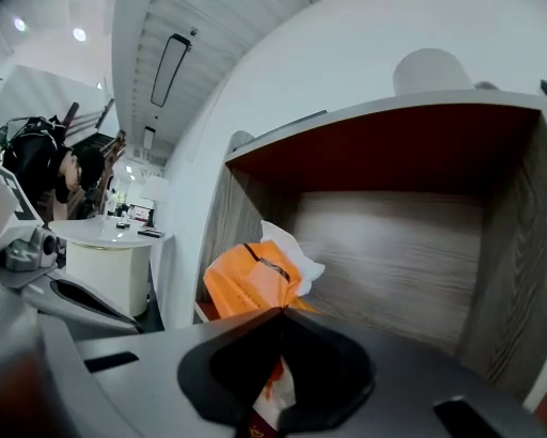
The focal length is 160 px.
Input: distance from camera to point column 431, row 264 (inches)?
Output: 4.9 in
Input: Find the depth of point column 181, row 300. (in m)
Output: 0.677 m
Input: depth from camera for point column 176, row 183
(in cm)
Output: 146.6 cm
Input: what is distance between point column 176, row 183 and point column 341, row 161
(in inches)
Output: 66.4 in
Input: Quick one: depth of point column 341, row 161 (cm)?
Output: 15.2 cm
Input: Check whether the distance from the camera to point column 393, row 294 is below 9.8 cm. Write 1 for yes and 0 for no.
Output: 0
